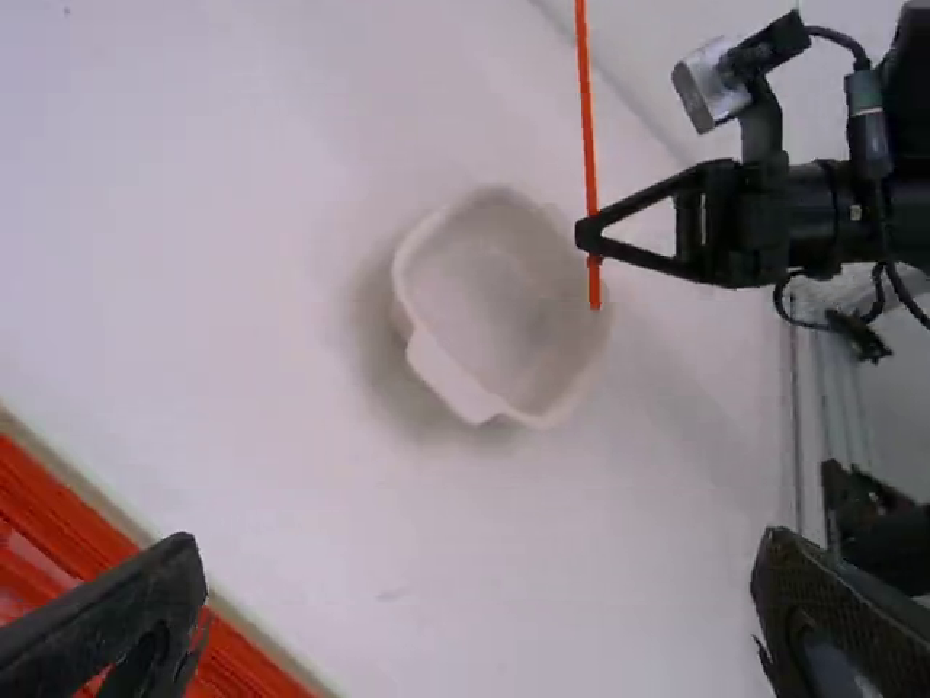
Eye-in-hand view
Moving straight along its axis, the tool tip reaches the level of the bowl at pixel 494,311 after 31.4 centimetres.
Seen from the wrist camera, the bowl at pixel 494,311 is offset from the fingertips by 1.2 centimetres right.
